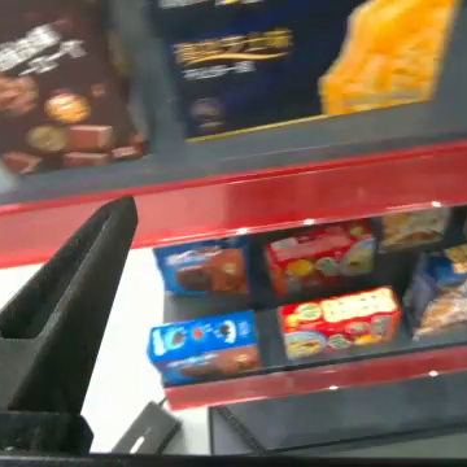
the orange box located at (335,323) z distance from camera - 50 cm
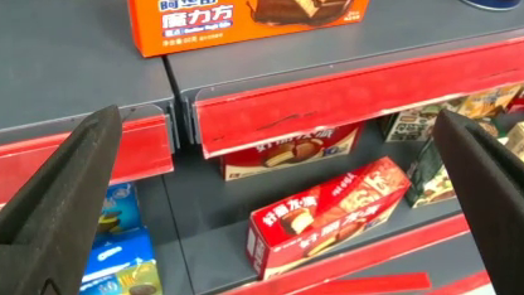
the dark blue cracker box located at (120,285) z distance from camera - 49 cm
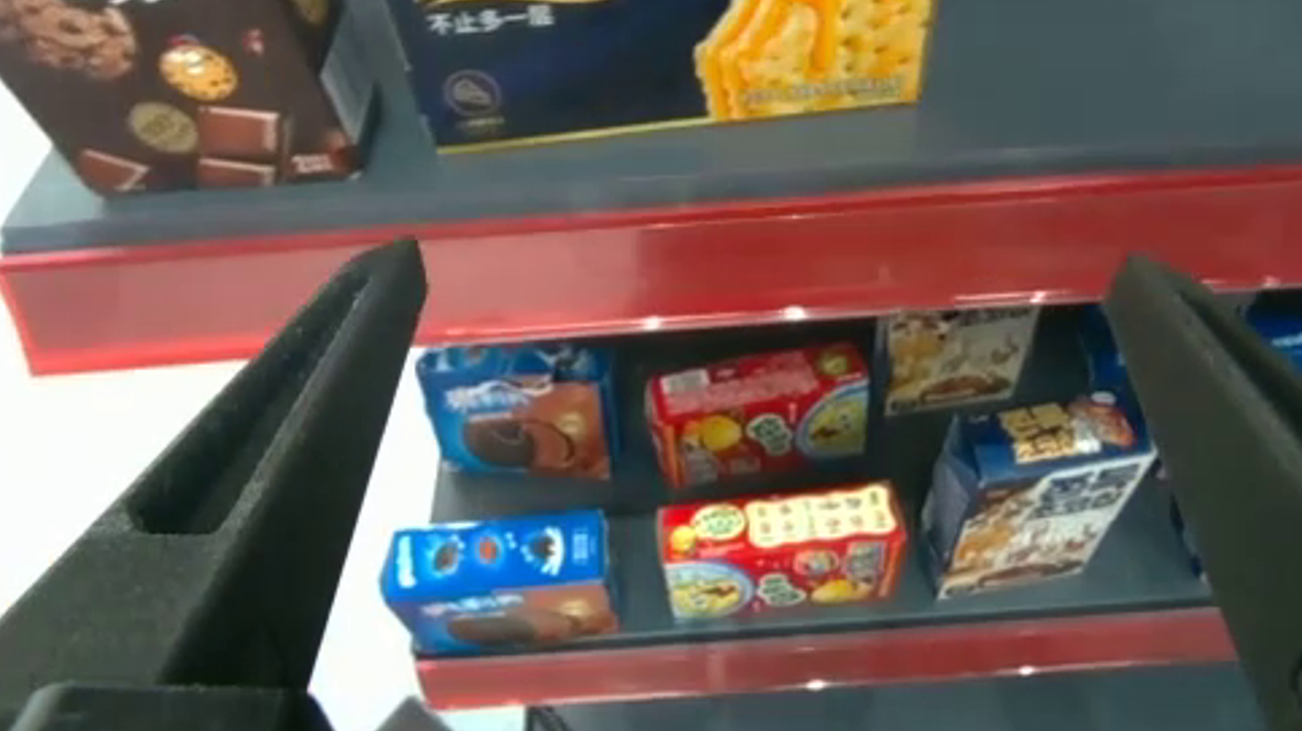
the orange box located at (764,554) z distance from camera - 51 cm
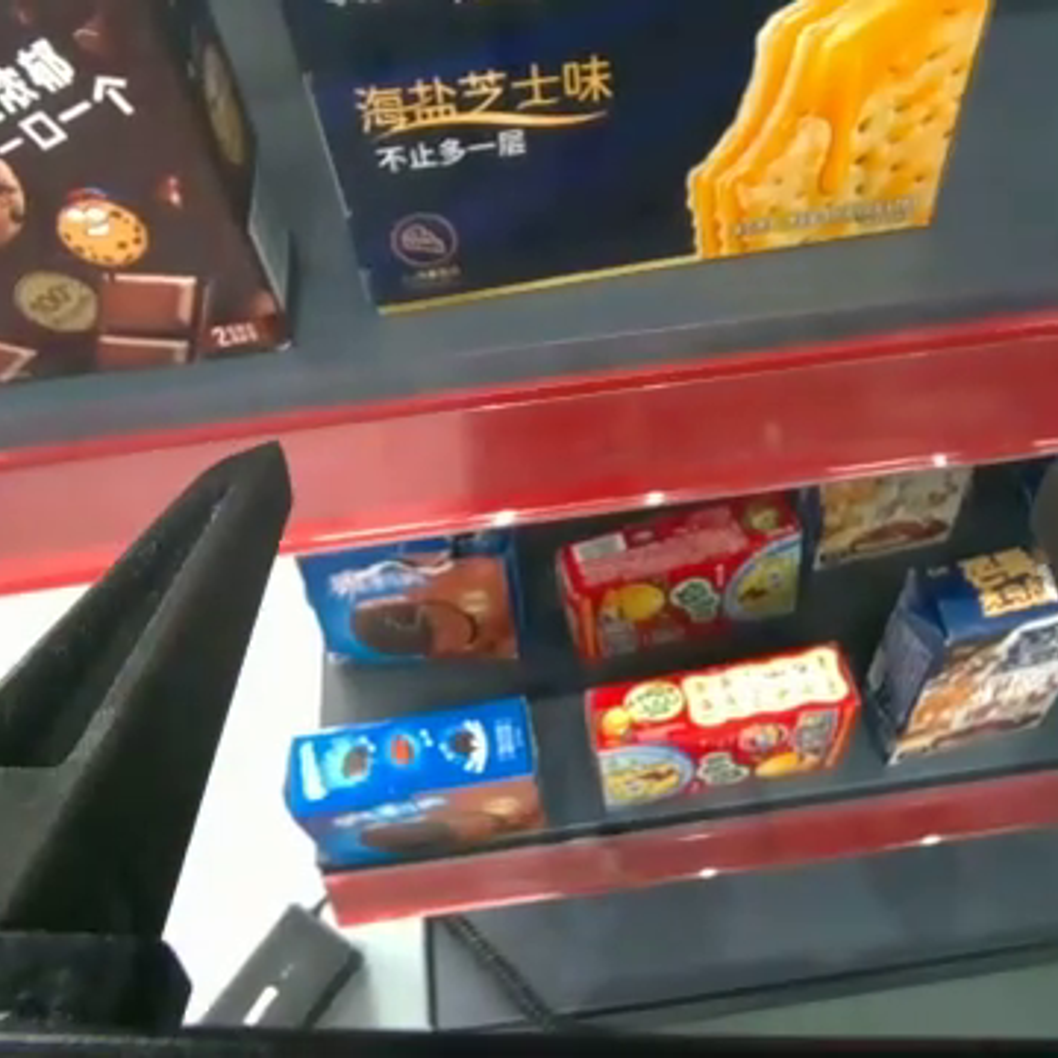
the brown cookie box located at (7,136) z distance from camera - 19 cm
